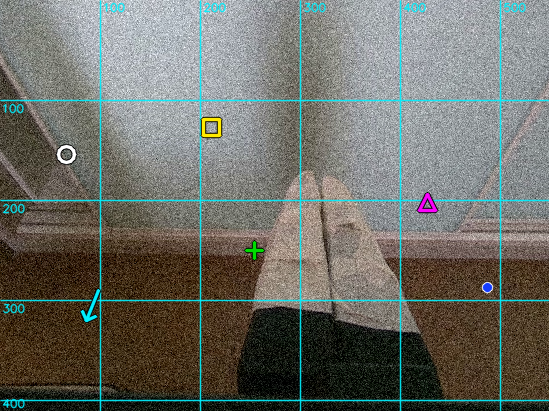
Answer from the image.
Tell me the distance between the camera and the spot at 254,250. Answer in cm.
94.5
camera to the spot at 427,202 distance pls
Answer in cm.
82.1
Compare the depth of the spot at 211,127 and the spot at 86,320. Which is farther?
spot at 86,320
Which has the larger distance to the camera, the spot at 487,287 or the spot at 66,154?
spot at 487,287
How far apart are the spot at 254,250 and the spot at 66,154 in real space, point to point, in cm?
47.0
